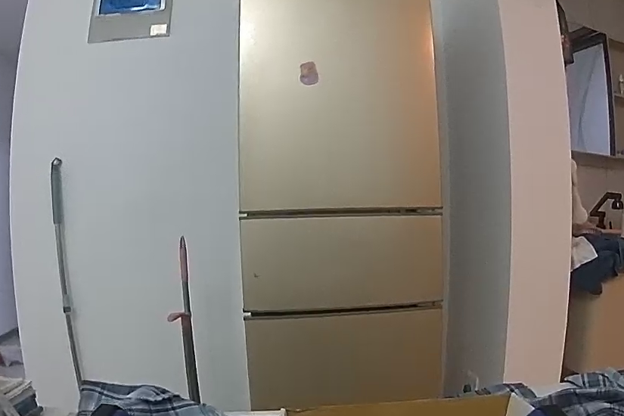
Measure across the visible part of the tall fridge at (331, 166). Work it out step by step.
Actual size ≈ 51.2 cm
Edges: (239, 168), (439, 165)
Apparent size = √((439 − 239)² + (168 − 165)²) = 200 px
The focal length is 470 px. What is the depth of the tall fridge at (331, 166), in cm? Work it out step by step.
Depth = focal length × actual size ÷ apparent size = 470 × 51.2 ÷ 200 = 120.3 cm
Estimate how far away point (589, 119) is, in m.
1.88
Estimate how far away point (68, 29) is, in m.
1.41
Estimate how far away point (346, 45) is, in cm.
109.8
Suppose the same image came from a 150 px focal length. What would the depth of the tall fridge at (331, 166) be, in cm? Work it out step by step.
Depth = focal length × actual size ÷ apparent size = 150 × 51.2 ÷ 200 = 38.4 cm
